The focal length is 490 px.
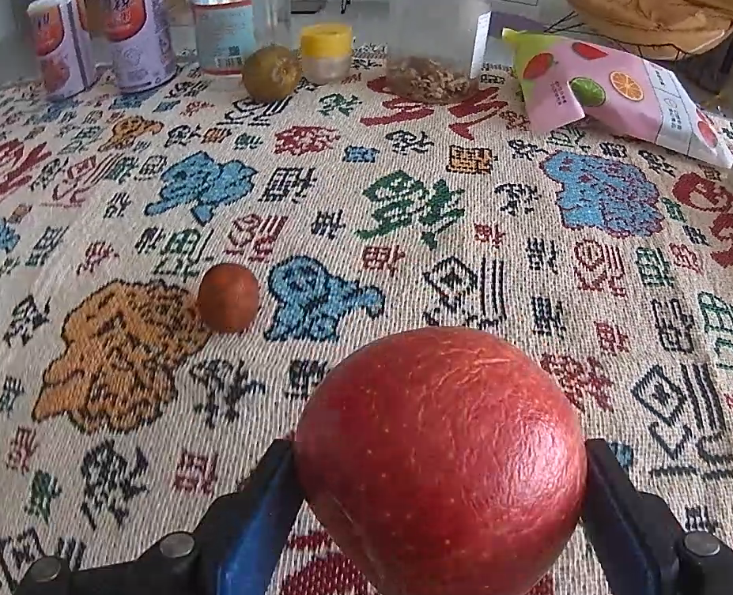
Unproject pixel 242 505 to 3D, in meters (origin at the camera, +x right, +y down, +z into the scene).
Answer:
(-0.024, 0.038, 0.084)

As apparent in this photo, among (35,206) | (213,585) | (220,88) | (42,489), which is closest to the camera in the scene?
(213,585)

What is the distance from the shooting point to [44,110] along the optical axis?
0.426m

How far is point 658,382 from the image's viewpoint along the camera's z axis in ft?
0.652

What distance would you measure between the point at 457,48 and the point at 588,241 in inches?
7.86

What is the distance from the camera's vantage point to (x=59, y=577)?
62 millimetres

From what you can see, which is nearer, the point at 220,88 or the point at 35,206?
the point at 35,206

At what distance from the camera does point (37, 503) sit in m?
0.164

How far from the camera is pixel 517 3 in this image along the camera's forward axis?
2.216m

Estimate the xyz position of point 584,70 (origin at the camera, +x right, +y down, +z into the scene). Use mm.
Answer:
(166, -183, 327)

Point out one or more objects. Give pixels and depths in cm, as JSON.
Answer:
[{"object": "bench", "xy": [508, 220], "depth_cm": 27.7}, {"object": "red apple", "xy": [441, 473], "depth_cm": 8.1}, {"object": "small brown fruit", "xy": [228, 295], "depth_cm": 20.8}, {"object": "greenish round fruit", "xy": [271, 73], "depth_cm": 35.7}, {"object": "jars", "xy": [239, 7], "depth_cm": 34.8}]

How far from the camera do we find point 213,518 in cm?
8.0

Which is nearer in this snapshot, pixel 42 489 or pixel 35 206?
pixel 42 489

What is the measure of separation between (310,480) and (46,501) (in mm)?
155

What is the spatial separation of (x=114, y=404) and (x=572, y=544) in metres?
0.202

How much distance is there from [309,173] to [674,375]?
0.812 ft

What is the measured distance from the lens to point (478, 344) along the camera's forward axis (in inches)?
3.78

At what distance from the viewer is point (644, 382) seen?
0.198 meters
